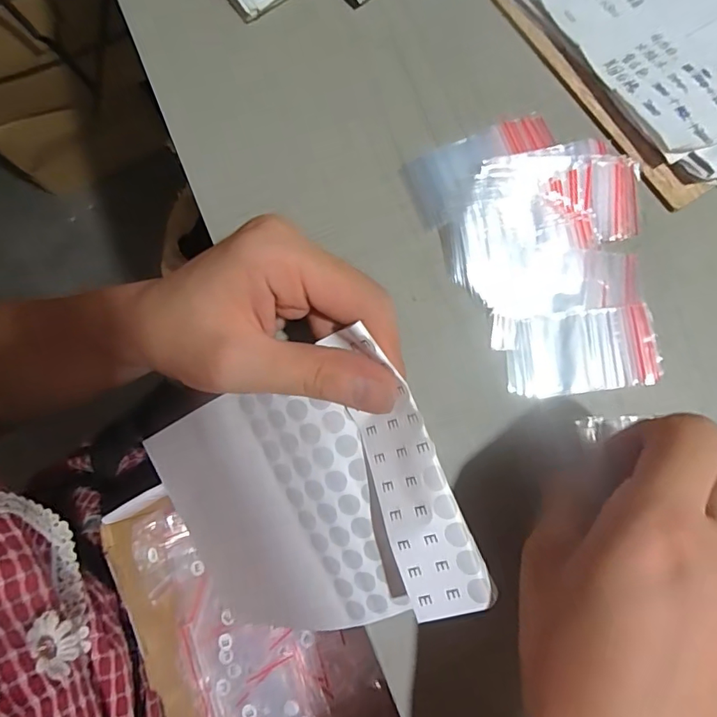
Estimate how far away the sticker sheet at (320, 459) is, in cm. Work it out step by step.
Edges: (322, 339), (466, 615)
Actual size ≈ 15.7 cm
Apparent size = √((466 − 322)² + (615 − 339)²) = 311 px
Focal length ≈ 490 px
Distance = focal length × actual size / apparent size = 490 × 15.7 / 311 = 24.7 cm
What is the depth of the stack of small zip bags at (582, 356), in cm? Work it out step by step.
Edges: (506, 361), (657, 342)
Actual size ≈ 7.6 cm
Apparent size = √((657 − 506)² + (361 − 342)²) = 152 px
Distance = focal length × actual size / apparent size = 490 × 7.6 / 152 = 24.5 cm
